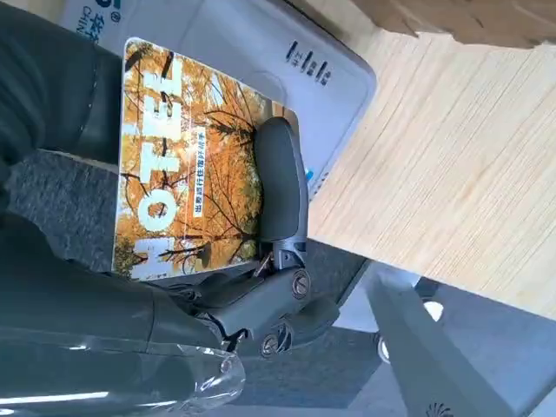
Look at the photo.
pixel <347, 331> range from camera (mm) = 1560
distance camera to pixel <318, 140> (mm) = 179
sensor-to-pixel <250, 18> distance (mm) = 148
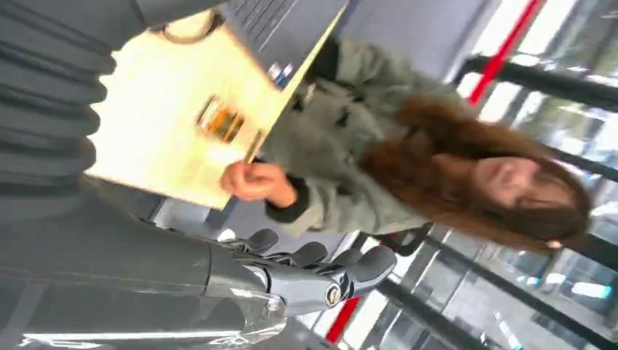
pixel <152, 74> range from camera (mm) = 436
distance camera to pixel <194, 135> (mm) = 534
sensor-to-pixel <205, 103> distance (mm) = 523
